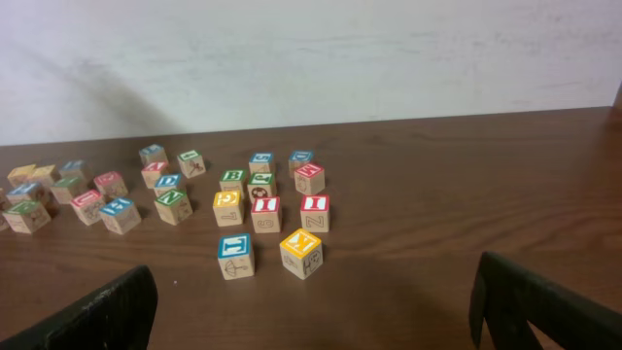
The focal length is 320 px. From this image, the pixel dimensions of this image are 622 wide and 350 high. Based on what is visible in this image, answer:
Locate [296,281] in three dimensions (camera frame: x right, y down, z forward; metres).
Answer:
(-0.011, 0.104, 0.304)

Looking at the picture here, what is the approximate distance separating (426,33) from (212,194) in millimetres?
445

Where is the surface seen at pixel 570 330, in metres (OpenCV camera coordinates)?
(0.052, 0.031, 0.062)

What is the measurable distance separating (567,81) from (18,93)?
103.8 centimetres

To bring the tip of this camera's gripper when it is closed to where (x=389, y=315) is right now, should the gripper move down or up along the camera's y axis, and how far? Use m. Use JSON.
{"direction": "down", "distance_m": 0.085}

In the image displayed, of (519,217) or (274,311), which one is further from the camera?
(519,217)

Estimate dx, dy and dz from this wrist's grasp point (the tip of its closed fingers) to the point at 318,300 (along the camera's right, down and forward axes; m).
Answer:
(0.009, 0.080, 0.188)

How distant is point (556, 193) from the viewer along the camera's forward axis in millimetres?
386

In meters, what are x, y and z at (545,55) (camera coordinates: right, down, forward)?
(0.426, -0.211, 0.559)

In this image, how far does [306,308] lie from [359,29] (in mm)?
457

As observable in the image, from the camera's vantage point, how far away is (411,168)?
46.2 centimetres

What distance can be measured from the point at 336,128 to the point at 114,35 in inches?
16.74

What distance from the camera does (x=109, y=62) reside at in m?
0.567

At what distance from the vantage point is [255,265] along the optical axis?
325 millimetres

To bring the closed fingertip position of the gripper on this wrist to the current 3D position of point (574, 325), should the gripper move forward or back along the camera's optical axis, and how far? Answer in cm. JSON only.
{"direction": "back", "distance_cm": 3.4}

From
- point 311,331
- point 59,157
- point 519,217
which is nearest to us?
point 311,331

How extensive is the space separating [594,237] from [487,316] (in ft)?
1.110

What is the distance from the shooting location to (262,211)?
35.2 centimetres

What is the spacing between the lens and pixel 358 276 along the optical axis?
0.303m

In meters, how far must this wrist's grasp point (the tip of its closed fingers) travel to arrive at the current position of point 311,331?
0.190

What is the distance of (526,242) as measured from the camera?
323 mm

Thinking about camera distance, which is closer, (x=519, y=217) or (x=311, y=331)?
(x=311, y=331)

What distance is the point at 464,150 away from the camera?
0.496 meters

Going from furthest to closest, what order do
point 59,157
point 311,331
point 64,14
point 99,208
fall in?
point 59,157 → point 64,14 → point 99,208 → point 311,331

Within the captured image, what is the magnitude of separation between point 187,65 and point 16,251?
372mm

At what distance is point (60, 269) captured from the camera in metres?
0.338

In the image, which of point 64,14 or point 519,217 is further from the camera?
point 64,14
